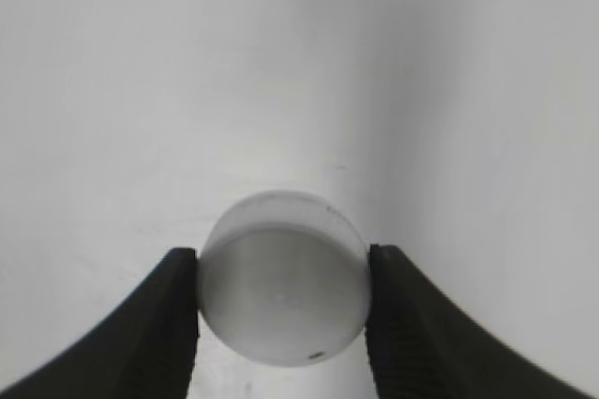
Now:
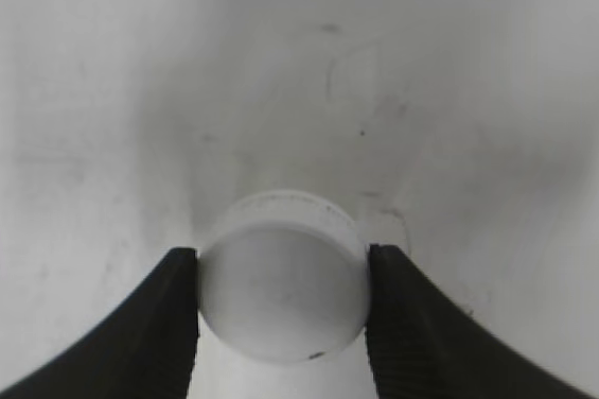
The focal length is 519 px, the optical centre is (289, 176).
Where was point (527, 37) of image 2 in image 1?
[431, 179]
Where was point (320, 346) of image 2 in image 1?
moved
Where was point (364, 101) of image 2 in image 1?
[365, 201]
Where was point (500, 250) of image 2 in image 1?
[426, 269]
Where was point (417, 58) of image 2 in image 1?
[387, 185]
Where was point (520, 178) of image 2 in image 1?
[432, 237]
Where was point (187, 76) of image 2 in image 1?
[294, 189]
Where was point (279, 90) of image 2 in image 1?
[331, 196]
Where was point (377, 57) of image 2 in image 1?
[371, 184]
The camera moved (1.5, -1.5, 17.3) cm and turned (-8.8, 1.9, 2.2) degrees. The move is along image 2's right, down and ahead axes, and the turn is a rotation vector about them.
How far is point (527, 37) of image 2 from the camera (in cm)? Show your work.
Match in image 1: (431, 179)
Lens distortion: small
Without the rotation = (431, 179) rotated by (8.8, -1.9, -2.2) degrees = (413, 94)
Shift in x = 413 − 527 = -114 px
Pixels from centre = 413 − 289 = 124 px
Depth = (focal length × move right − pixels from centre × move ahead) ÷ shift = (519 × 1.5 − 124 × 17.3) ÷ (-114) = (778.5 − 2145.2) ÷ (-114) = -1366.7 ÷ (-114) = 12.0 cm
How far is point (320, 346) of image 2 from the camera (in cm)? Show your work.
Match in image 1: it moved, so can't triangulate
Depth ≈ 11.4 cm
